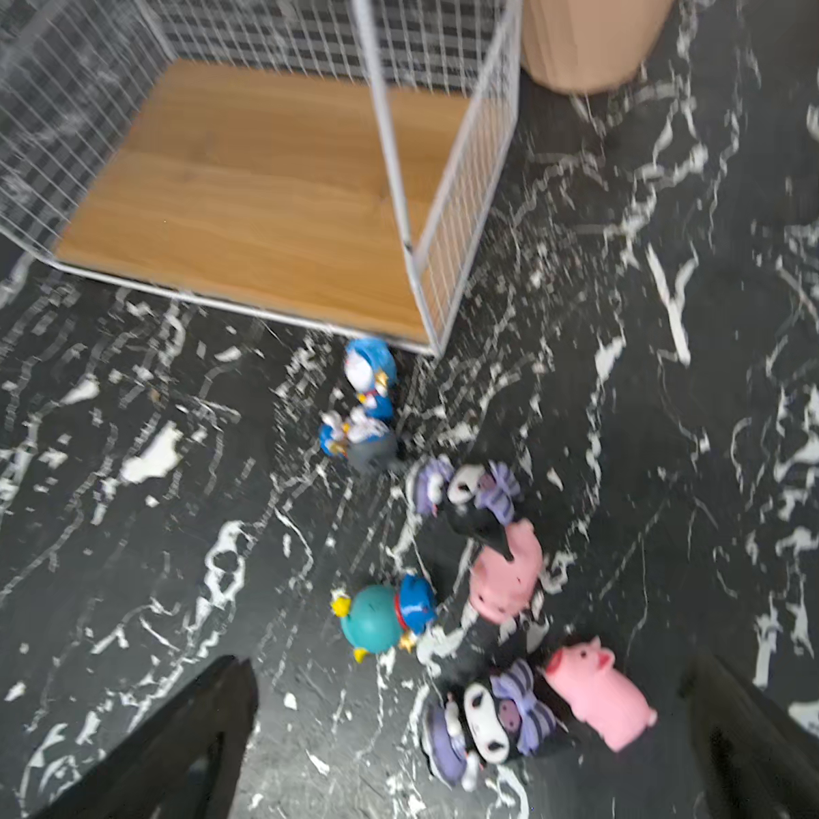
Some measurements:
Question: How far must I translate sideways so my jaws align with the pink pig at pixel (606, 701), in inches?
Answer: right 2 in

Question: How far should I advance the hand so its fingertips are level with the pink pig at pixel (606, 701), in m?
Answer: 0.07 m

